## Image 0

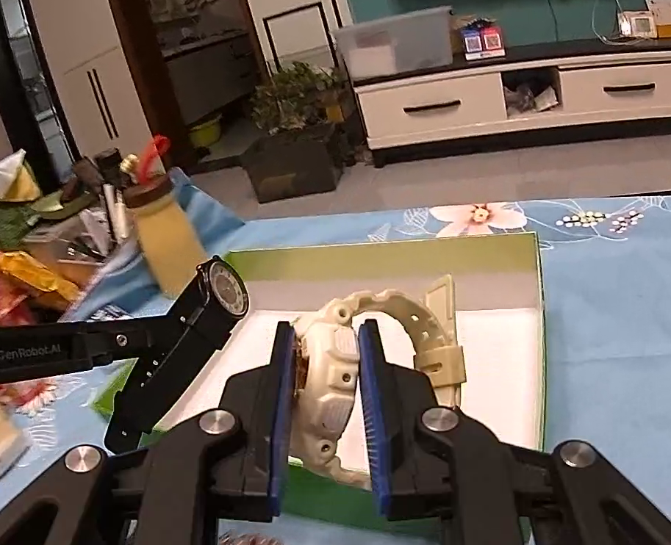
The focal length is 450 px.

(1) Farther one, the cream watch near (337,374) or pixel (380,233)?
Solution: I think pixel (380,233).
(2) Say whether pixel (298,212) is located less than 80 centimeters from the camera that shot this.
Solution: no
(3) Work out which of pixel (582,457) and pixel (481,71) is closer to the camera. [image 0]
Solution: Pixel (582,457) is in front.
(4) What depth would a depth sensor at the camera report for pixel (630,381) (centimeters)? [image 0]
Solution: About 25.7 centimeters.
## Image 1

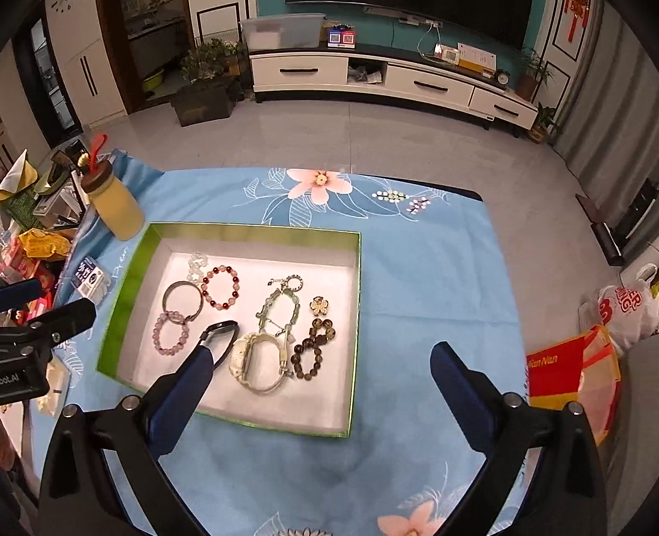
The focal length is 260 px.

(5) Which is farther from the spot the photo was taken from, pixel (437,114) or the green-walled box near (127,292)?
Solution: Pixel (437,114), it's more distant.
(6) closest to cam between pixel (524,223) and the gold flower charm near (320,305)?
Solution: It looks like the gold flower charm near (320,305) is nearer.
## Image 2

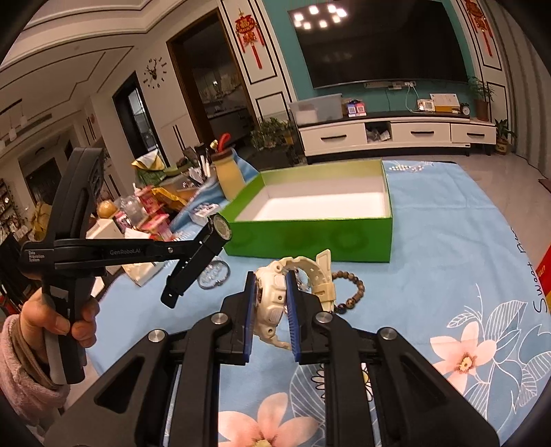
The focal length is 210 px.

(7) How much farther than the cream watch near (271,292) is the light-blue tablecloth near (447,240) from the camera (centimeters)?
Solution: Something like 12.7 centimeters.
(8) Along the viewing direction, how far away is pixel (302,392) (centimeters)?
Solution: The camera is 15.1 centimeters from pixel (302,392).
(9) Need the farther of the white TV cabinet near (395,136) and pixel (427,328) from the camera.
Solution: The white TV cabinet near (395,136) is more distant.
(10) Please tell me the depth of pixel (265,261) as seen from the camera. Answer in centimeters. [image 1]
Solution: I'd say 34.3 centimeters.
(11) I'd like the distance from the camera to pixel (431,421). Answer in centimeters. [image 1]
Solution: 24.7 centimeters or so.
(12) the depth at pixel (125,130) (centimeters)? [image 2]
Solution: 300.8 centimeters or so.
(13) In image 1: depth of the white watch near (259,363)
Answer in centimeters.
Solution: Estimated at 27.6 centimeters.
